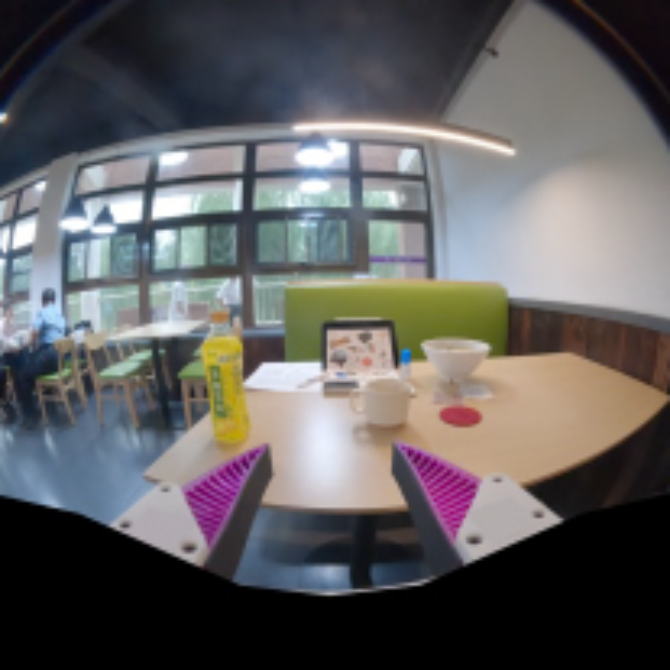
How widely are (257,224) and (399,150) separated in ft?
7.035

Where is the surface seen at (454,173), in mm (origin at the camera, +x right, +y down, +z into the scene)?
(1314, -1775, 2518)

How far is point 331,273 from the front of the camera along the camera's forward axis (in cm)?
329.8

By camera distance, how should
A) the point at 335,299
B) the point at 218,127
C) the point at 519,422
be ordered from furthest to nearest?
1. the point at 218,127
2. the point at 335,299
3. the point at 519,422

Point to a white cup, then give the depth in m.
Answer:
(383, 399), 0.493 m

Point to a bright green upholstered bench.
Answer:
(406,312)

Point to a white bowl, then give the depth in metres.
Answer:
(457, 364), 0.702 metres

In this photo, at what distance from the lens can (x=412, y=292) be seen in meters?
1.475

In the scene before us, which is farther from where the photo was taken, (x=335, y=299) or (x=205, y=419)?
(x=335, y=299)

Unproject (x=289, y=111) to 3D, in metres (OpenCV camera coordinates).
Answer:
(-0.528, -2.660, 2.529)

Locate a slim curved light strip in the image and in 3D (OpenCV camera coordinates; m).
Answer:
(406,131), at (0.360, -1.026, 1.110)

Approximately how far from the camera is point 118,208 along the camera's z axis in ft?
8.163

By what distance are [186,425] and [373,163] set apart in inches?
142.50

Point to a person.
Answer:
(46, 322)

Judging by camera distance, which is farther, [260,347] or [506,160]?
[260,347]

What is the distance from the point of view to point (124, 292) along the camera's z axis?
2723 mm

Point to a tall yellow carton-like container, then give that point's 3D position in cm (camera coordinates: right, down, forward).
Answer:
(228, 386), at (-17.3, 8.4, 43.1)

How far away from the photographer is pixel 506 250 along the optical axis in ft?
6.045

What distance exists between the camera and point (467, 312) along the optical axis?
58.52 inches

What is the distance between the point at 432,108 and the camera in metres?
2.348

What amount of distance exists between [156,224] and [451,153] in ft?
11.638

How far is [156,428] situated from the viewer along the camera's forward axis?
1.964 metres

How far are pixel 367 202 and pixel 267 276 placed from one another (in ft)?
5.021
